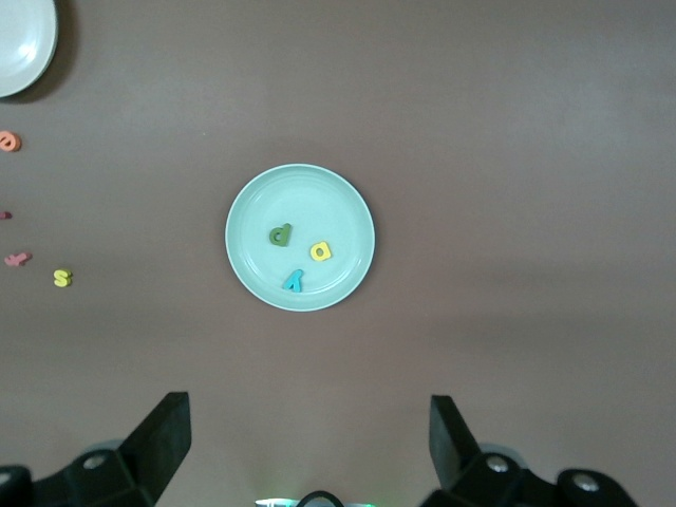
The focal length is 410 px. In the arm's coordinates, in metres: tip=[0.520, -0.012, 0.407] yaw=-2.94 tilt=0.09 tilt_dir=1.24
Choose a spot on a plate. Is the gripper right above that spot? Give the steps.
Plate: at (327, 242)
Going straight down, the gripper lands at: (342, 242)
Gap right in the image ≈ -0.020 m
Gap up in the image ≈ 0.001 m
Image right, in the arm's axes = (cos(yaw), sin(yaw)) = (cos(-2.94), sin(-2.94)) = (-0.980, -0.200)
Image up, in the arm's axes = (-sin(yaw), cos(yaw)) = (0.200, -0.980)
Move = gap right × image right + gap up × image up = -0.020 × (-0.980, -0.200) + 0.001 × (0.200, -0.980) = (0.020, 0.003) m
Target = tip + move = (0.520, -0.012) + (0.020, 0.003) = (0.540, -0.009) m
Distance to move = √(0.020² + 0.003²) = 0.02022 m
Lined up (within 0.02 m)? 0.02022 ≥ 0.02, so no
